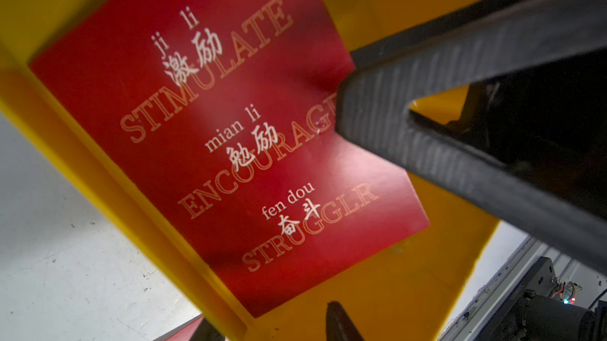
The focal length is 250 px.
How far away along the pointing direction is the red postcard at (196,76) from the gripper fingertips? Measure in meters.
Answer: 0.036 meters
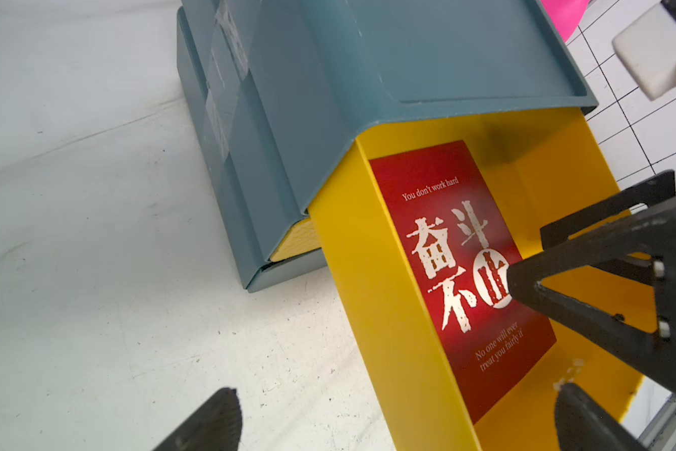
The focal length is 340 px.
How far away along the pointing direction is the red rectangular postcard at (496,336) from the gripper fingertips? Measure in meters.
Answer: 0.080 meters
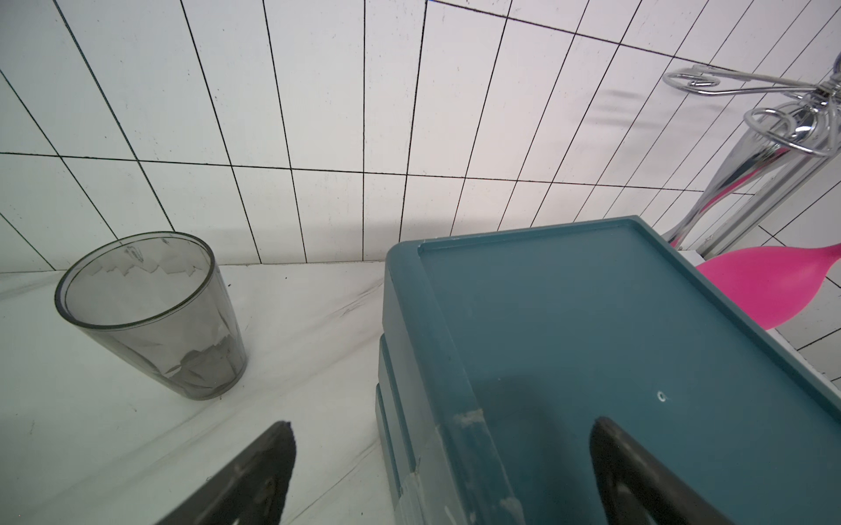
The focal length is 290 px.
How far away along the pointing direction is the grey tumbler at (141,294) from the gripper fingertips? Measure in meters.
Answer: 0.139 meters
